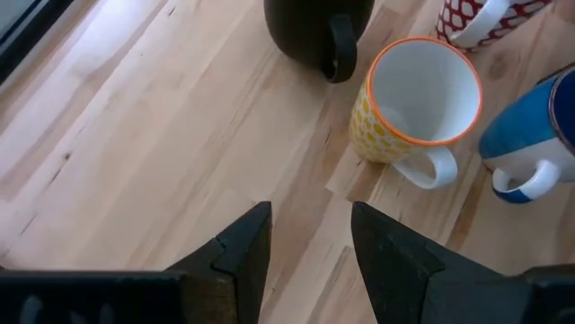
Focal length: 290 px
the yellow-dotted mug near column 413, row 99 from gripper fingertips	0.215 meters
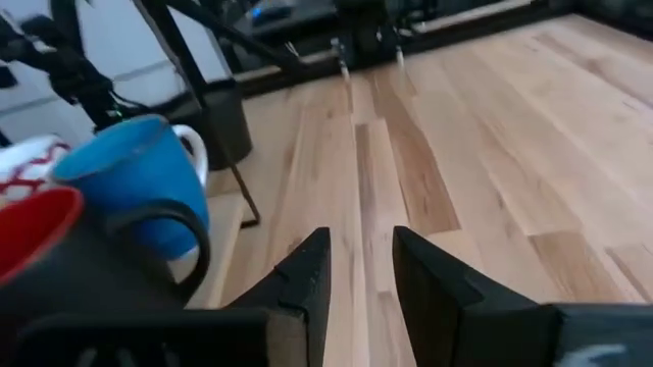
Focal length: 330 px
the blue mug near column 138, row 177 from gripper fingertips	0.191 meters
